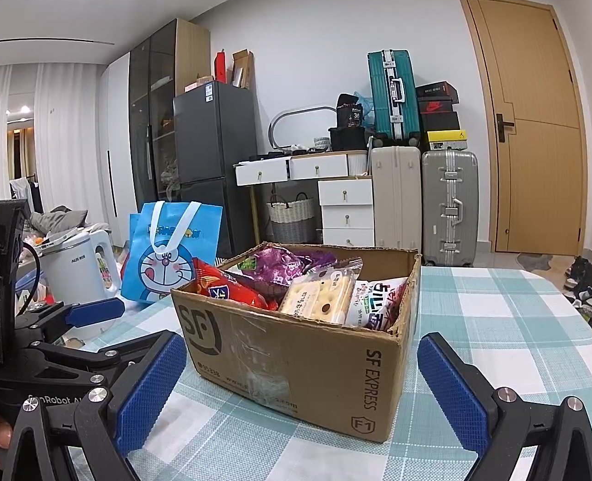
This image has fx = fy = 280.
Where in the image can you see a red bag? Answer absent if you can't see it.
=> x=233, y=290
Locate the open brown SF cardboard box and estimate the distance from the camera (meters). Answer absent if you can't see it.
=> x=302, y=352, 0.18 m
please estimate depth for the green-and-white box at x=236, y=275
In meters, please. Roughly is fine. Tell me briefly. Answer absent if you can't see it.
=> absent
